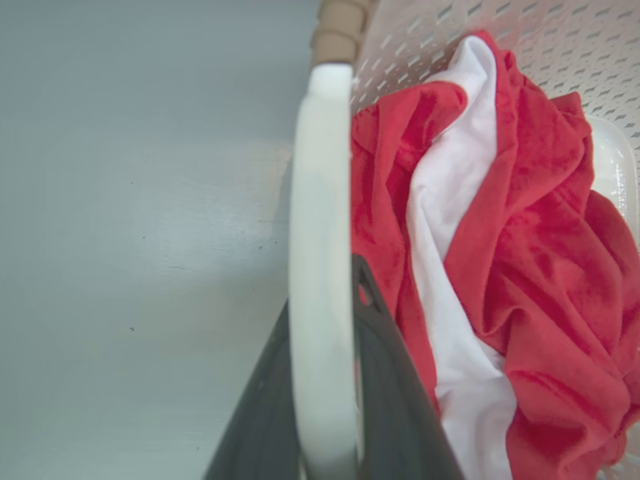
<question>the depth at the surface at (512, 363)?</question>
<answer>Around 12.2cm.</answer>
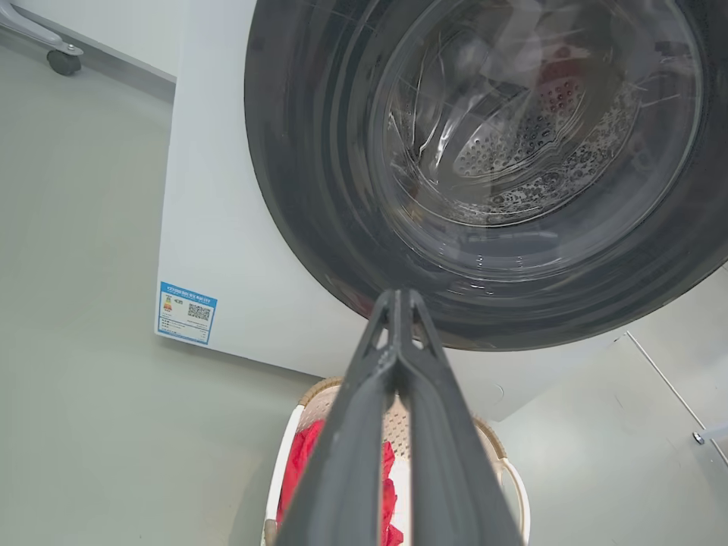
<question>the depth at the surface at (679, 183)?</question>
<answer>Around 33.7cm.</answer>
